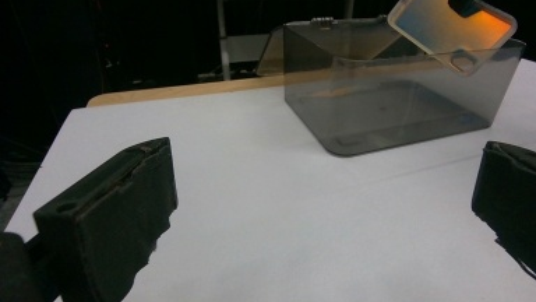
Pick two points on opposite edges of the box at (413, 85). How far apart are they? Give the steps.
Real size ≈ 25.2 cm
Edges: (285, 88), (509, 83)
Size in pixels = √((509 - 285)² + (88 - 83)²) = 224 px
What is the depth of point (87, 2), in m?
1.13
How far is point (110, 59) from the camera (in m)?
1.66
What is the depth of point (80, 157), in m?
0.29
